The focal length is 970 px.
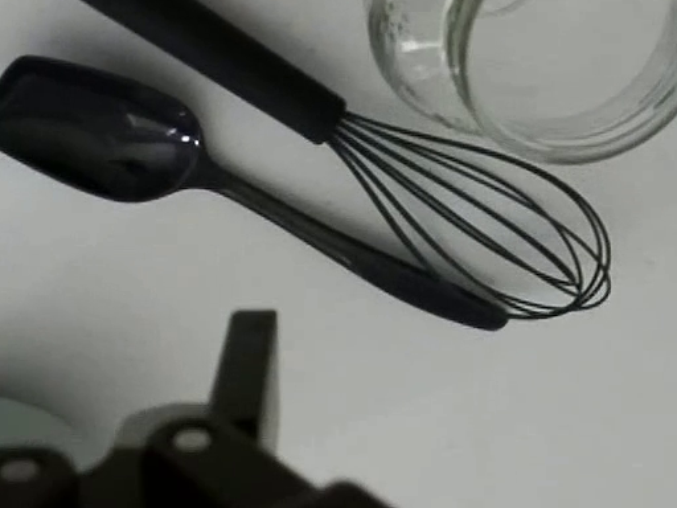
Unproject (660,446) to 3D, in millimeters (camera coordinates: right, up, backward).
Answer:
(179, -107, -536)

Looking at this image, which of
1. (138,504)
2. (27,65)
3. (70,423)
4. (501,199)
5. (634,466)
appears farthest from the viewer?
(634,466)

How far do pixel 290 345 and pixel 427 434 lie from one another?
0.315 ft

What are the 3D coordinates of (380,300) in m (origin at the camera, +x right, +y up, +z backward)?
(0.020, -0.023, -0.466)

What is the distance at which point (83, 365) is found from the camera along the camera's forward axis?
0.47m

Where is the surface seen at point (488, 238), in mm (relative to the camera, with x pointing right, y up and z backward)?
(70, 7, -448)

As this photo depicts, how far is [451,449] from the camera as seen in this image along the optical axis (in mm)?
522

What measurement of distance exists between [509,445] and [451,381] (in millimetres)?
59

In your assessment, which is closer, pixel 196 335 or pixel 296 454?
pixel 196 335

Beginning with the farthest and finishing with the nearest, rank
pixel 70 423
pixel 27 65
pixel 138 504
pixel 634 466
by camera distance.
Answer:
pixel 634 466 → pixel 70 423 → pixel 27 65 → pixel 138 504

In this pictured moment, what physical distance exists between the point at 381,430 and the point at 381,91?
0.19 m

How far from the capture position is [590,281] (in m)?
0.47

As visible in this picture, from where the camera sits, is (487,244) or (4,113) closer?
(4,113)

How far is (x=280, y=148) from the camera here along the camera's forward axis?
1.374 ft

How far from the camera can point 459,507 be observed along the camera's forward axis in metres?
0.55

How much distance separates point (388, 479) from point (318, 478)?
1.52 inches

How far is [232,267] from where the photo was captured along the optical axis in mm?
448

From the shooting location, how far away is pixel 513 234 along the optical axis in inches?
17.67

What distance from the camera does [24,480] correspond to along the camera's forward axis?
0.348 ft

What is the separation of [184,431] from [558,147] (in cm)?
14.8

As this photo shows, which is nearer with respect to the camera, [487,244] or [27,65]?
[27,65]

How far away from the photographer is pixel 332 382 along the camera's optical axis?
1.609 feet

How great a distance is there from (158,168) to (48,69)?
0.06 m
